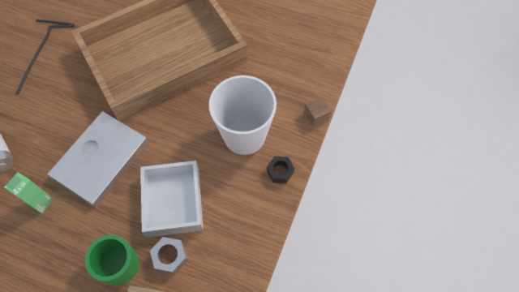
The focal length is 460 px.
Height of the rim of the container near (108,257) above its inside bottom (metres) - 0.043 m
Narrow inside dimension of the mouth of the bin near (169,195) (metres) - 0.063 m
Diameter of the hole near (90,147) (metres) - 0.022 m
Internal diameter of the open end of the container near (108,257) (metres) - 0.043 m
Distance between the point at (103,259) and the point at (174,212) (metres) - 0.102 m
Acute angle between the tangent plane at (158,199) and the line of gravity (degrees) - 90°
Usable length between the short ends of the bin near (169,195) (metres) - 0.077 m
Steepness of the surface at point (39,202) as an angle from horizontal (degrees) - 90°
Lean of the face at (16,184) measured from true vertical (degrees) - 90°
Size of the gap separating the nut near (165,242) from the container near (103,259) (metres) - 0.018 m
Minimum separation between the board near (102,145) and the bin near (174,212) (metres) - 0.025 m
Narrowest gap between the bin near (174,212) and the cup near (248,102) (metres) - 0.046 m
